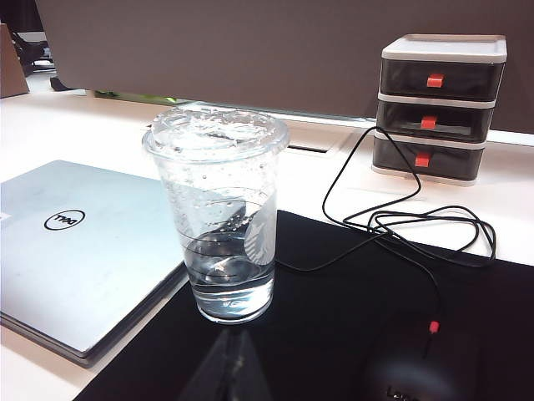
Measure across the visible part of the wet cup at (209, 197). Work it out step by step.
Real size ≈ 14.9 cm
Endpoints: (198, 308), (218, 111)
Size in the image = √((218 − 198)² + (308 − 111)²) = 198 px
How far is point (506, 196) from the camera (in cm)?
45.0
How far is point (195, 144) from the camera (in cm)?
22.5
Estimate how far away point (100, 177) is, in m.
0.497
